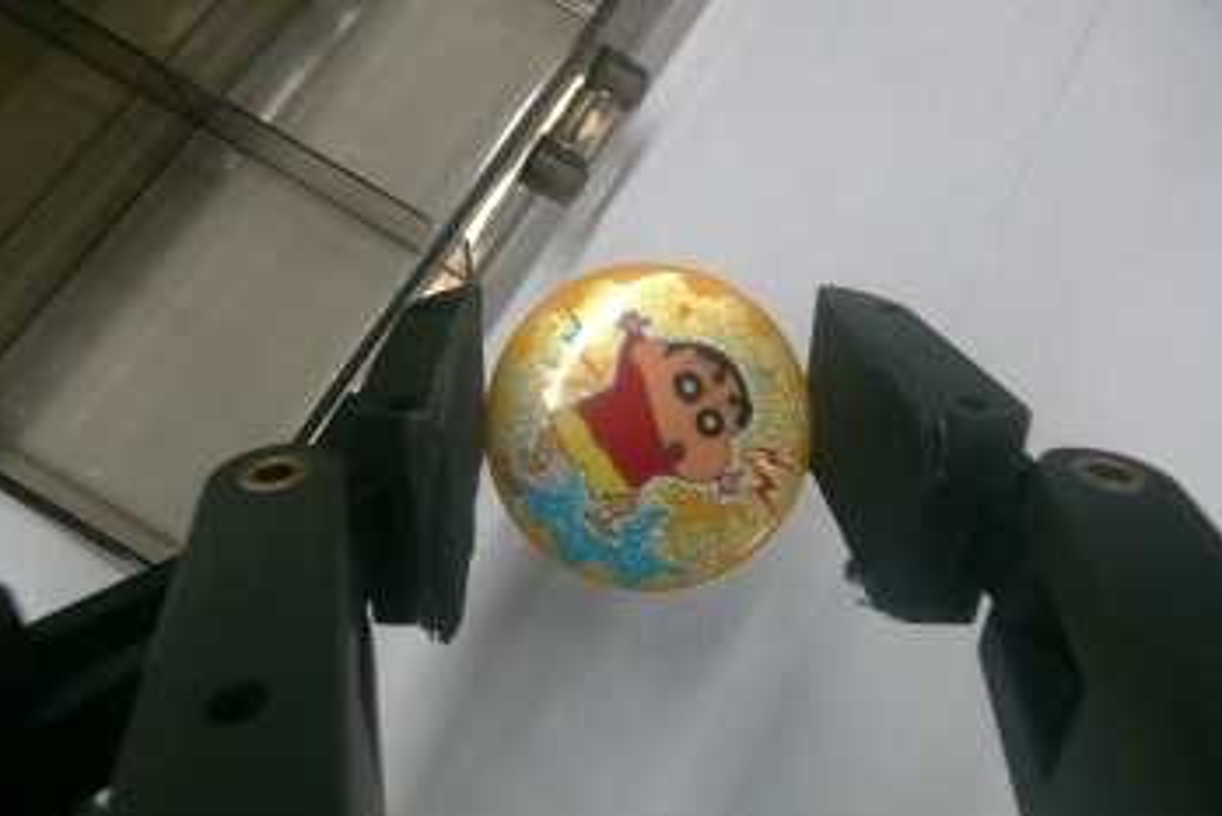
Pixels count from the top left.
1. Do you know how wide the round glittery yellow badge is? Use cm.
3.9
2. how far away is the round glittery yellow badge from the camera in this shot
Use cm.
9.3
